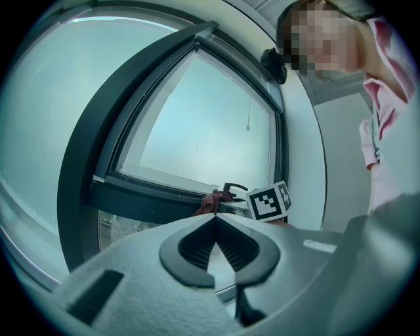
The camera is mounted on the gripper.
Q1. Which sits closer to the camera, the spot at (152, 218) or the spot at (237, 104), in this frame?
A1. the spot at (152, 218)

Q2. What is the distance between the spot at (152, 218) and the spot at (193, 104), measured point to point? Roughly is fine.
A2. approximately 0.45 m

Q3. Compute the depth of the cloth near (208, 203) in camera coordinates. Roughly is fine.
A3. approximately 0.25 m

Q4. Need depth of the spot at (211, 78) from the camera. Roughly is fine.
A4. approximately 0.45 m

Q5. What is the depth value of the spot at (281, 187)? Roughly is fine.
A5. approximately 0.18 m

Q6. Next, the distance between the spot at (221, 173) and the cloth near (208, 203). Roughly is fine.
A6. approximately 0.20 m

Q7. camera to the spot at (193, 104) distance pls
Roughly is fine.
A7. approximately 0.39 m

